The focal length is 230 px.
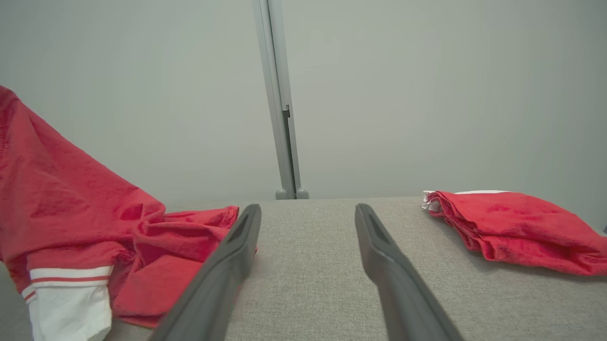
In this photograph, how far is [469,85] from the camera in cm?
58.8

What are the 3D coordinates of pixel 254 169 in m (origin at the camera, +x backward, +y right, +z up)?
(-0.776, -0.161, 0.063)

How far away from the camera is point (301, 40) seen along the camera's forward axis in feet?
1.981

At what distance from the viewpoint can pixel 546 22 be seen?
50.4cm

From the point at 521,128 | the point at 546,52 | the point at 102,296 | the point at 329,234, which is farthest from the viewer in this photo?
the point at 521,128

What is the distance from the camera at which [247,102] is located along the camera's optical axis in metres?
0.687

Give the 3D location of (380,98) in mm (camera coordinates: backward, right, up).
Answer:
(-633, 209, 244)

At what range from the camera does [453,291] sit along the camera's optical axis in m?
0.212

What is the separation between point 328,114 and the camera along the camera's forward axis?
0.672 meters

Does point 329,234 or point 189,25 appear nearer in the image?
point 329,234

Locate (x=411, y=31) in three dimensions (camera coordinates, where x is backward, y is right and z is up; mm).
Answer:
(-560, 263, 380)

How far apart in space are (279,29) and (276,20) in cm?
2.1

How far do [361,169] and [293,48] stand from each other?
1.271 feet

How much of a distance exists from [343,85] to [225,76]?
33.5cm

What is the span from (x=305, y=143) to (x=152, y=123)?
19.65 inches

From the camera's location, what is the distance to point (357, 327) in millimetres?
188

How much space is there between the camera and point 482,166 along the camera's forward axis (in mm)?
666

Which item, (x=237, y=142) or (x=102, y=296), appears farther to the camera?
(x=237, y=142)

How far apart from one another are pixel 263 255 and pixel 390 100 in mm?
552

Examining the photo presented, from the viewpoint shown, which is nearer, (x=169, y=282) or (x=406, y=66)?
(x=169, y=282)

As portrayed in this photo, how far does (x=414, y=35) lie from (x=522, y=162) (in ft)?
1.526

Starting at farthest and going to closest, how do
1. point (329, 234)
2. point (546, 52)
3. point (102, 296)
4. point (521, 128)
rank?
point (521, 128) → point (546, 52) → point (329, 234) → point (102, 296)

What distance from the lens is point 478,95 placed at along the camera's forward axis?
59.3 cm
